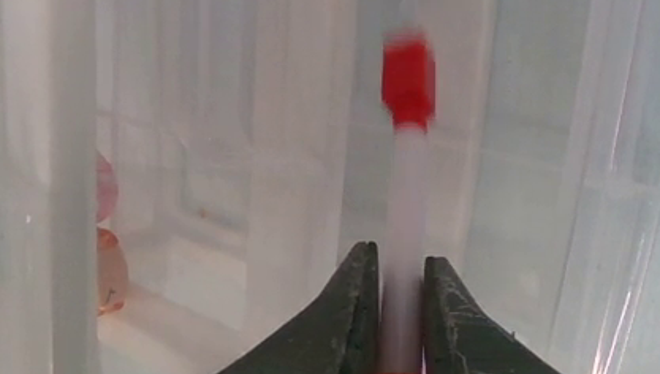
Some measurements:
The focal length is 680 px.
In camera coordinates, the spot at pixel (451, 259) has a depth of 23.0 cm.
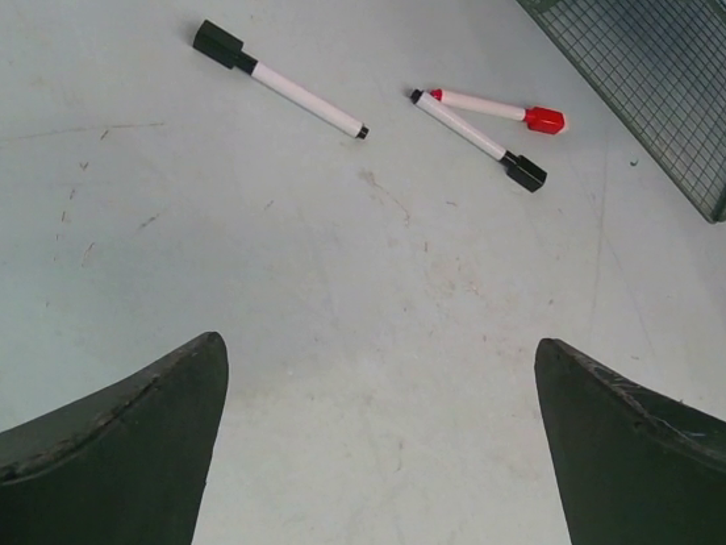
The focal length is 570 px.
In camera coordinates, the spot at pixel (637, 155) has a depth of 44.2 cm.
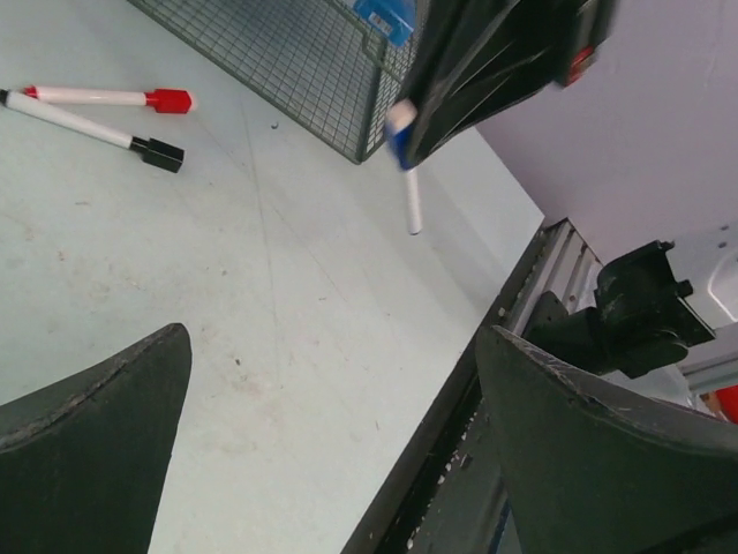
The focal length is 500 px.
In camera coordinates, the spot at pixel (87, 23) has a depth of 33.1 cm.
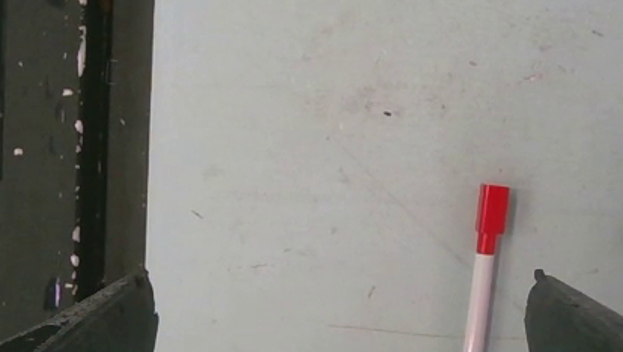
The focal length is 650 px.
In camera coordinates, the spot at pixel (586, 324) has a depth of 10.8 cm.
